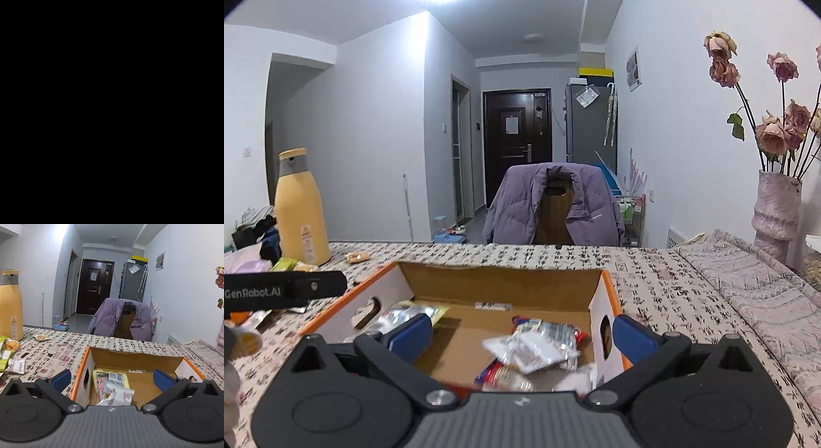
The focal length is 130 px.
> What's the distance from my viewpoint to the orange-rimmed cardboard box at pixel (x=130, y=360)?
About 39.0cm
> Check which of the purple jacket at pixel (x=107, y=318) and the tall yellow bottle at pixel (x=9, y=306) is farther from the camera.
The purple jacket
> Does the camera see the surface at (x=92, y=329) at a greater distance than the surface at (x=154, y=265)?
No
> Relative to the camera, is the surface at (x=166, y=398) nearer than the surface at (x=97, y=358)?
Yes
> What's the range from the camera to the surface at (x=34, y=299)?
About 233.0cm
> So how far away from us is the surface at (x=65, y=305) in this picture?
About 348.7cm
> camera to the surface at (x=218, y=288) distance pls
About 73.8cm
